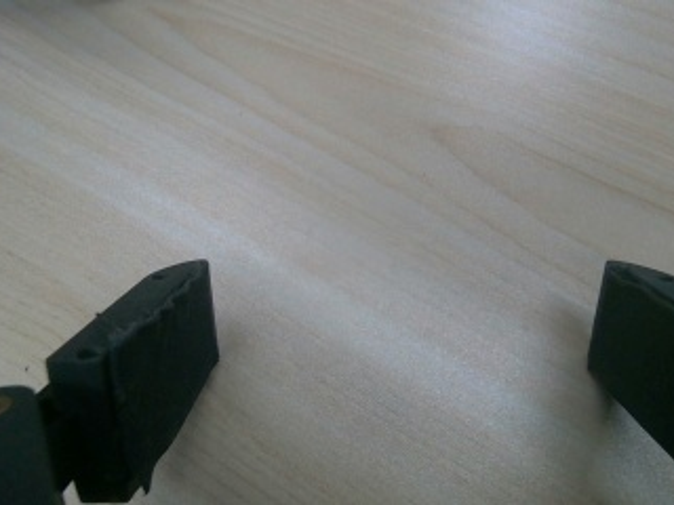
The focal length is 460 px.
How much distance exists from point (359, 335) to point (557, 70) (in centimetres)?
10.0

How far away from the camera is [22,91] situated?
0.454 feet

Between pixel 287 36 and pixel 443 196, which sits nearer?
pixel 443 196

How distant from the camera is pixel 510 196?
0.118m

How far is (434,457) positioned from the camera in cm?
9.6

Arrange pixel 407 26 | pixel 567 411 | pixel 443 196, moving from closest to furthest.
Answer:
pixel 567 411 → pixel 443 196 → pixel 407 26

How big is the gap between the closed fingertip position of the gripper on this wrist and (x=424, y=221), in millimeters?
17

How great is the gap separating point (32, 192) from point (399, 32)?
0.115 meters

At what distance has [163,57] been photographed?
141 mm

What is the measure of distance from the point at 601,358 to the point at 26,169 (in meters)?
0.148

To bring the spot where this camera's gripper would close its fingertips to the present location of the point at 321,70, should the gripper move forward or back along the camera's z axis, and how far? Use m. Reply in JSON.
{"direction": "forward", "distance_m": 0.026}

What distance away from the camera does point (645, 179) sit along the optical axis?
11.8 centimetres

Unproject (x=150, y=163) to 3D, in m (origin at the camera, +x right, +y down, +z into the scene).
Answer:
(-0.050, -0.024, 0.126)

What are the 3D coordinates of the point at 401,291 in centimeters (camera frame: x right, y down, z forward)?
(1.6, 0.9, 11.0)

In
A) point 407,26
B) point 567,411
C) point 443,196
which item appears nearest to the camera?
point 567,411

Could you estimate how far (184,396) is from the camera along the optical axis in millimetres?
79

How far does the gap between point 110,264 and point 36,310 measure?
0.020 m

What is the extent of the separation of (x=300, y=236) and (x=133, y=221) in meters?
0.043

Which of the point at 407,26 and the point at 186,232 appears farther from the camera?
the point at 407,26

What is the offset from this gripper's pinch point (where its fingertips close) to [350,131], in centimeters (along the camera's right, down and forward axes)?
(-1.0, -4.0, 1.6)

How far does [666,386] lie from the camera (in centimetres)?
6.8

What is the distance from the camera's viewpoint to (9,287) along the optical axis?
11.6 centimetres

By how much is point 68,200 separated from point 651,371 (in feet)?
0.449

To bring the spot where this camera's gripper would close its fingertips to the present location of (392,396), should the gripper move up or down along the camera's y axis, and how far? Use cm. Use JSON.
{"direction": "down", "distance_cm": 2.5}

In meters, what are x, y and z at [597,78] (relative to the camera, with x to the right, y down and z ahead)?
(0.077, -0.051, 0.131)

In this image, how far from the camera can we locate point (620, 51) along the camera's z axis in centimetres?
13.4

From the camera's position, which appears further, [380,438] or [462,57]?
[462,57]
